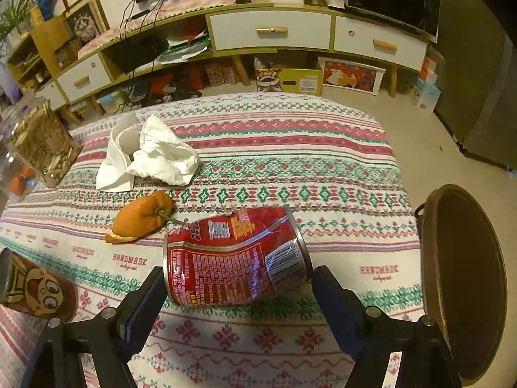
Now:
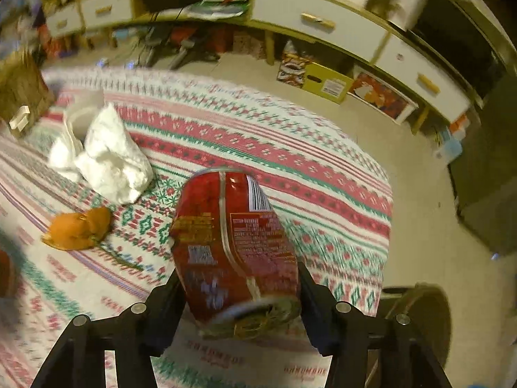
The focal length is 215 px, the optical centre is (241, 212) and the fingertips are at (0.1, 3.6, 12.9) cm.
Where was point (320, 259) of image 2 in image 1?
[347, 177]
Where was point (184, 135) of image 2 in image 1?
[211, 133]
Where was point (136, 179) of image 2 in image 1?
[189, 161]
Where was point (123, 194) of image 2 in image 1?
[179, 177]
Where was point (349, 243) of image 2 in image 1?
[364, 165]
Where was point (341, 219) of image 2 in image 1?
[349, 150]
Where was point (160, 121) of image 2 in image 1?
[187, 130]
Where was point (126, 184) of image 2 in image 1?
[180, 169]
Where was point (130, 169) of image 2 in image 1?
[181, 157]
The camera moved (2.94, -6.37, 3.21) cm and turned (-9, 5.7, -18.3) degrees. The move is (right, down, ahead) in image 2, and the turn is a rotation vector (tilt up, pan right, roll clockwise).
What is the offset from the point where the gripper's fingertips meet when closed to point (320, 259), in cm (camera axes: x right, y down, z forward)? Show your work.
In image 1: (347, 177)
Lens distortion: large, but it has little effect on this depth
Corrected for the turn = (347, 177) rotated by (9, -5.7, 18.3) degrees = (335, 176)
Parallax in y = 176 - 259 = -83 px
Pixels from centre = 176 - 212 = -36 px
Depth = (focal length · move down - pixels from centre · move ahead) / parallax = (215 · (-6.37) - (-36) · 3.21) / (-83) = (-1369.55 - (-115.56)) / (-83) = -1253.99 / (-83) = 15.1 cm
Right of the camera ≈ 6.0 cm
Down from the camera ≈ 3.5 cm
Offset = (right, down, depth) - fingertips = (6.0, 3.5, 15.1) - (0.1, 3.6, 12.9) = (5.9, -0.1, 2.2) cm
Between the fingers? no
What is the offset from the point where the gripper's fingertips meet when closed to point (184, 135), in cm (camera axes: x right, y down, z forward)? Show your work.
In image 1: (211, 133)
Lens distortion: small
Corrected for the turn = (211, 133) rotated by (9, -5.7, 18.3) degrees = (221, 81)
Parallax in y = 81 - 135 = -54 px
Pixels from centre = 81 - 212 = -131 px
Depth = (focal length · move down - pixels from centre · move ahead) / parallax = (215 · (-6.37) - (-131) · 3.21) / (-54) = (-1369.55 - (-420.51)) / (-54) = -949.04 / (-54) = 17.6 cm
Right of the camera ≈ -5.0 cm
Down from the camera ≈ -6.7 cm
Offset = (right, down, depth) - fingertips = (-5.0, -6.7, 17.6) - (0.1, 3.6, 12.9) = (-5.1, -10.3, 4.7) cm
Between the fingers? no
